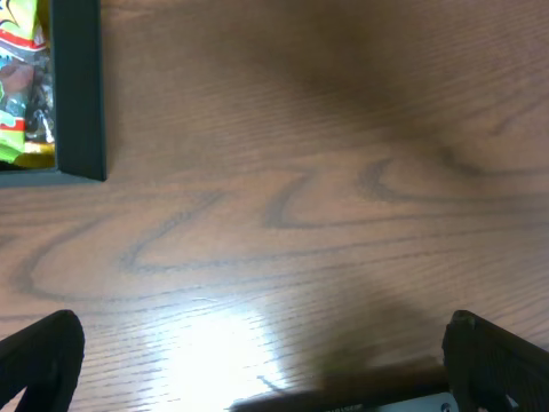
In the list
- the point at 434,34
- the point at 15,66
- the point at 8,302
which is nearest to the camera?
the point at 15,66

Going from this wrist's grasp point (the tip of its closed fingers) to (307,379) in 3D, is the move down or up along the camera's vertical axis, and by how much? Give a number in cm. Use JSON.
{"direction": "down", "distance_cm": 12.4}

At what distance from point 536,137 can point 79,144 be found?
409 millimetres

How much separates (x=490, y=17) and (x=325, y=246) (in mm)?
269

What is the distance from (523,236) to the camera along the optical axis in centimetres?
35.3

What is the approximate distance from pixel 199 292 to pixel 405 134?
240mm

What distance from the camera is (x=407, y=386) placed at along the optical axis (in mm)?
343

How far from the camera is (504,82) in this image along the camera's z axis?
0.356 metres

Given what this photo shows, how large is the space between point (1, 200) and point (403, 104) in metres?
0.383

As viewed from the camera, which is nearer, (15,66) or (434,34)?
(15,66)

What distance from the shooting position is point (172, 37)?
34.3 cm

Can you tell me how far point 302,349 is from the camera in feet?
1.114

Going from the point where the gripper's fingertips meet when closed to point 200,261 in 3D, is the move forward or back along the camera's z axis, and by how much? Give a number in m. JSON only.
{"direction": "forward", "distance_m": 0.243}

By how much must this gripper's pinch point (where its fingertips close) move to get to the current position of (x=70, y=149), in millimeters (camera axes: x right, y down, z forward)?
(-151, -77, 179)

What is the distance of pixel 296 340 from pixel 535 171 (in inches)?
10.82

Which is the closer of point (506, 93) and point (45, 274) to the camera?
point (45, 274)

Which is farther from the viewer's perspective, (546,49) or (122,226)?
(546,49)

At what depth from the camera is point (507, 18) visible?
358mm

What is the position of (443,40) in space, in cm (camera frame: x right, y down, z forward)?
(16.0, -15.7, 35.5)

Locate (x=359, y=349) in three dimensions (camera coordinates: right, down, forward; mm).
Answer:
(78, 131, 342)

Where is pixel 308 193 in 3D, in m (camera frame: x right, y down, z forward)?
(0.031, -0.011, 0.344)

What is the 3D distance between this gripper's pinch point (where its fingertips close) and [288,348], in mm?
263

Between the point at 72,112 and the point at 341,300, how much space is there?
27.7 cm

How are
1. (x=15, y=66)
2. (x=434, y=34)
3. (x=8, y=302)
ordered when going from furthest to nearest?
(x=434, y=34) → (x=8, y=302) → (x=15, y=66)

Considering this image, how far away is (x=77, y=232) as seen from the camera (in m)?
0.333

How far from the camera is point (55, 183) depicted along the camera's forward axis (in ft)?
1.077

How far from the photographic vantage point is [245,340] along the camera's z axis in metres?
0.337
